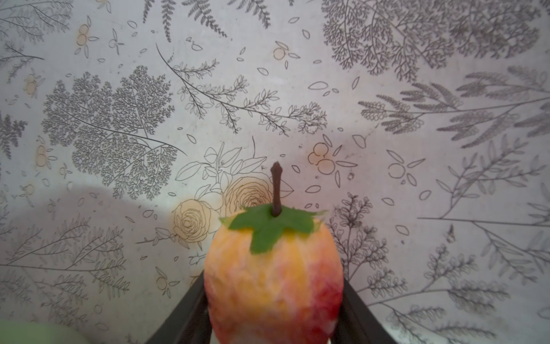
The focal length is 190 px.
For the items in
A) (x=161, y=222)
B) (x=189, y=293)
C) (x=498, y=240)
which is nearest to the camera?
(x=189, y=293)

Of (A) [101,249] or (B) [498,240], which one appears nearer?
(B) [498,240]

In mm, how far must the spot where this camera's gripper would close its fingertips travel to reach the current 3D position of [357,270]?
50

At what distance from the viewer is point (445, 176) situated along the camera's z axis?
0.100 m

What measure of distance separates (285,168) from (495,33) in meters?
0.128

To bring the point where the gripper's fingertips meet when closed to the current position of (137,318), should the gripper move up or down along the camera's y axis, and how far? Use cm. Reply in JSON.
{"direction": "down", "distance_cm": 4.6}

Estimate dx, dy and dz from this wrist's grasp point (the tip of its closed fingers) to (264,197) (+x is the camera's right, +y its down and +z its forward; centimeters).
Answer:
(-0.4, -3.3, 2.4)

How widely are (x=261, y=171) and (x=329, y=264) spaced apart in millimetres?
65

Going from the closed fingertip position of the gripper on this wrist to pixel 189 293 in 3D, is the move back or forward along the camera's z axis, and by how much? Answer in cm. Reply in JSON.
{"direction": "back", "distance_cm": 2.1}

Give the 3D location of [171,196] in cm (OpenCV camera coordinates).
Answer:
(-6.8, 1.9, 13.1)

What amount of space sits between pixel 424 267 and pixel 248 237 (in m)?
0.096

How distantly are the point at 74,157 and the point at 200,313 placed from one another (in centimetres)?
15.9

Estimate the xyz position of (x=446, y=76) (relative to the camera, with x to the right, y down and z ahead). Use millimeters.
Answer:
(94, -46, 103)

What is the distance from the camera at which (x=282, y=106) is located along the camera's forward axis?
120mm

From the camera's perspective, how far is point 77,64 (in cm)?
15.5

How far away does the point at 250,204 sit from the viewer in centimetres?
12.0

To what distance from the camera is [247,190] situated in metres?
0.121

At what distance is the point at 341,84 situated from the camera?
0.373ft

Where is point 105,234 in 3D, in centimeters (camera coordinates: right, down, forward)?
(-12.1, 4.6, 13.9)

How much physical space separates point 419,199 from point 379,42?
0.086 m

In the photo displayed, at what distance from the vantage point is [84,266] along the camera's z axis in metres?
0.141

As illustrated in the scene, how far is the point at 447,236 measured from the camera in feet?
0.323

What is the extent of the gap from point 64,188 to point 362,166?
217 millimetres

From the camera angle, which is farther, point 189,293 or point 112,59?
point 112,59

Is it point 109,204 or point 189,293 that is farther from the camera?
point 109,204

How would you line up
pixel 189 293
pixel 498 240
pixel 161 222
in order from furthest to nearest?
pixel 161 222
pixel 498 240
pixel 189 293

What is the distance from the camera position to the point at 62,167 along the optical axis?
15.1 centimetres
